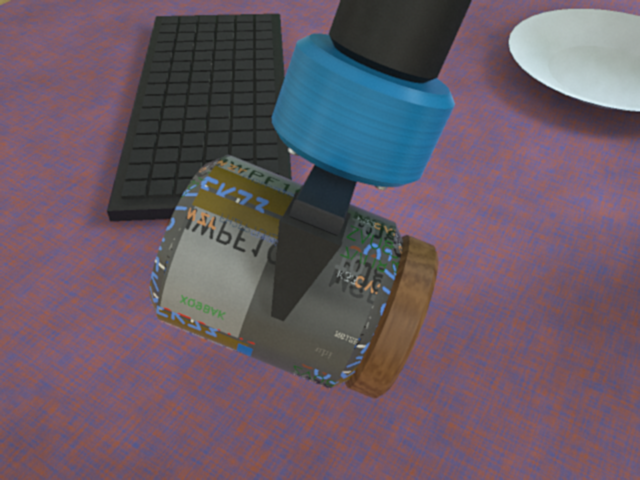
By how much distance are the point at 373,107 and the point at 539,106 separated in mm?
411

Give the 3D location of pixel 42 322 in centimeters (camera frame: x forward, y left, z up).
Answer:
(37.4, 16.9, -5.0)

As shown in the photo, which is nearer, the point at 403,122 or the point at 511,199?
the point at 403,122

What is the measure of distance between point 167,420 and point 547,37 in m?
0.52

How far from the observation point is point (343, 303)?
21.6 cm

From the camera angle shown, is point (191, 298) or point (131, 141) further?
point (131, 141)

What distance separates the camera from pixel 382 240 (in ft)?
0.75

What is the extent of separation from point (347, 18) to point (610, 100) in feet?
1.45

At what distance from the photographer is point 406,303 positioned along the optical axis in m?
0.22

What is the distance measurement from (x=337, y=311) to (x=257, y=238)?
1.50 inches

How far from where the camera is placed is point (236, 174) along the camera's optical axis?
23.1cm

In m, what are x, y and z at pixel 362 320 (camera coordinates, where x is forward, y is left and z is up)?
(0.217, -0.015, -0.028)

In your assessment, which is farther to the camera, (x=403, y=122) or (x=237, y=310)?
(x=237, y=310)

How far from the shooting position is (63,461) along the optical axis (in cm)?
31.2

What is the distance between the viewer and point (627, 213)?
0.45 metres

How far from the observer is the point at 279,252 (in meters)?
0.18

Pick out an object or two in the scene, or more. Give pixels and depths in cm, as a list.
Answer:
- jar [236, 281]: 21.7 cm

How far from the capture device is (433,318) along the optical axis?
380mm
